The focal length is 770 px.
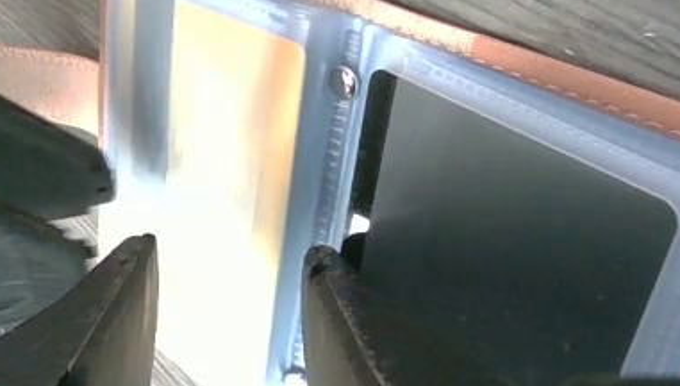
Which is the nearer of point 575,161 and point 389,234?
point 575,161

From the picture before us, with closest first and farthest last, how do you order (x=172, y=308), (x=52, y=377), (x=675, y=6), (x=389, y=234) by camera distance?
(x=52, y=377) < (x=675, y=6) < (x=389, y=234) < (x=172, y=308)

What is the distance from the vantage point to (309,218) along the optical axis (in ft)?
0.49

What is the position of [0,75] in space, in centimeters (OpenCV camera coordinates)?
(-9.5, -3.3, 20.5)

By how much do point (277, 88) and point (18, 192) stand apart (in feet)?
0.23

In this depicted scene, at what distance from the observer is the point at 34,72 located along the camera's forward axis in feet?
0.67

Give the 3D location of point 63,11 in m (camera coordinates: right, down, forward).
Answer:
(-0.078, -0.051, 0.207)

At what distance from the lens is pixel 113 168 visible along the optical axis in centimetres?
18.5

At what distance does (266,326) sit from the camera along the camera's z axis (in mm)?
163

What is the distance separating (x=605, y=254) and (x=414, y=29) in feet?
0.16

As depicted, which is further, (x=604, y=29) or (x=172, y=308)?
(x=172, y=308)

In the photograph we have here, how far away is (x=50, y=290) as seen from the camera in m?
0.14

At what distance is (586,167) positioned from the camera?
109 millimetres

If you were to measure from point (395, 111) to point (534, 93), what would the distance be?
0.02 meters

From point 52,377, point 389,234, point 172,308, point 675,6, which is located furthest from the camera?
point 172,308

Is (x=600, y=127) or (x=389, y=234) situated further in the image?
(x=389, y=234)

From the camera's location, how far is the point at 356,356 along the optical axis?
90mm

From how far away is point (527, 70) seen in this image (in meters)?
0.12

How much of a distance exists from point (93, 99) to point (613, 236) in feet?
0.47

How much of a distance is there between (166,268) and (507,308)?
0.291ft

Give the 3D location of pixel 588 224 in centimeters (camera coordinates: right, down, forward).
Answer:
(3.4, 0.4, 11.1)

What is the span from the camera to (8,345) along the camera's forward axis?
89 millimetres

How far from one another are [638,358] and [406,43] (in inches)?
2.30
